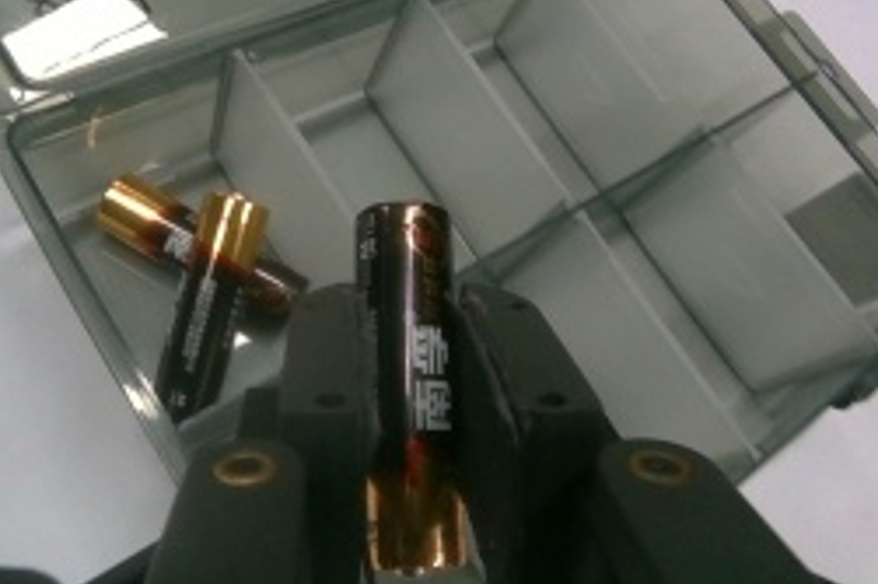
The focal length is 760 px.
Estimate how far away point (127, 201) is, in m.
0.165
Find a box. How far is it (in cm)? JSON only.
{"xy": [501, 50], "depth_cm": 22.7}
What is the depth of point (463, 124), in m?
0.182
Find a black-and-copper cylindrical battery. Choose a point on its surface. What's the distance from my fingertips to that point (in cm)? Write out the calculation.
Where the fingertips would meet: at (400, 351), depth ≈ 11.4 cm
Black-and-copper cylindrical battery: at (404, 264), depth ≈ 10.7 cm
Forward = object depth - fingertip depth = 10.7 - 11.4 = -0.7 cm
Right of the fingertips ≈ 0.0 cm
Down from the fingertips ≈ -1.3 cm
Total distance = √(forward² + right² + down²) = √((-0.7)² + 0.0² + (-1.3)²) = 1.5 cm
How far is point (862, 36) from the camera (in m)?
0.280
